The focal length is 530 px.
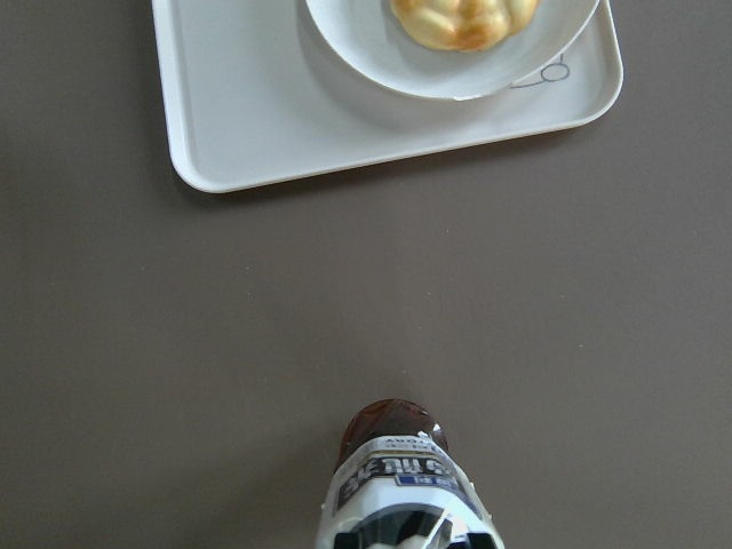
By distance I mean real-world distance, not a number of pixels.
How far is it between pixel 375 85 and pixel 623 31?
0.548ft

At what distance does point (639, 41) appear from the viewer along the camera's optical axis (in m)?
0.347

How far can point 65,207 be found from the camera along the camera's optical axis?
385mm

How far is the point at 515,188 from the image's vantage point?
349 mm

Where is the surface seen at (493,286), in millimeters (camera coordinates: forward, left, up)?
(346, -82, -9)

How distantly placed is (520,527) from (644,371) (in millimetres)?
125

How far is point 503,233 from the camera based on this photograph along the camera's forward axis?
34.8cm

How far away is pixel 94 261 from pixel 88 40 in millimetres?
166

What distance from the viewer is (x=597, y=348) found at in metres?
0.335

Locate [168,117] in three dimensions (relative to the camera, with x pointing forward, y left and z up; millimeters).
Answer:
(370, 139, 109)

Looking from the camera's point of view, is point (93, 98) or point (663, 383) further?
point (93, 98)

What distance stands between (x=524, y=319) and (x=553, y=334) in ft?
0.066

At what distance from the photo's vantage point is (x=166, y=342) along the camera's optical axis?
36.9 centimetres

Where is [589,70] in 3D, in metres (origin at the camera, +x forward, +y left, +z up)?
(0.347, -0.146, 0.133)

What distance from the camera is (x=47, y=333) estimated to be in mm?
379

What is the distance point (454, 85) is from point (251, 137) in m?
0.144

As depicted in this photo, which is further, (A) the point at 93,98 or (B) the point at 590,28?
(A) the point at 93,98

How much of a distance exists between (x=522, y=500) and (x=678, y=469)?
0.319 ft

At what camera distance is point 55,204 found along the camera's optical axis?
0.386 m

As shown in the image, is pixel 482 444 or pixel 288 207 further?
pixel 288 207

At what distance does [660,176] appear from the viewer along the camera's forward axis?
33.9 centimetres
